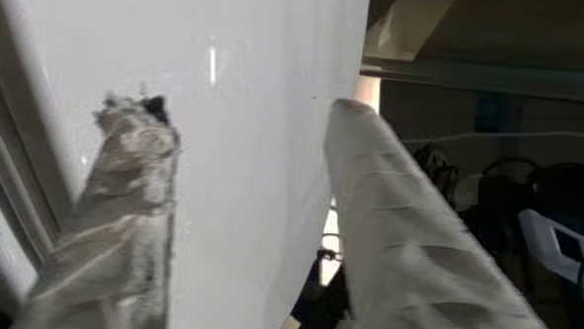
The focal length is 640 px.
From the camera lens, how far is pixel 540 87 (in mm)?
1481

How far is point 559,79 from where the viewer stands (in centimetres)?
146.3

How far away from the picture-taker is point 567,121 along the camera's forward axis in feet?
4.902

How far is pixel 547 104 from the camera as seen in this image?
149.6 centimetres

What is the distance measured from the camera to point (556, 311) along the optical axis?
77.4cm

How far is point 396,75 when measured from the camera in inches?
62.99
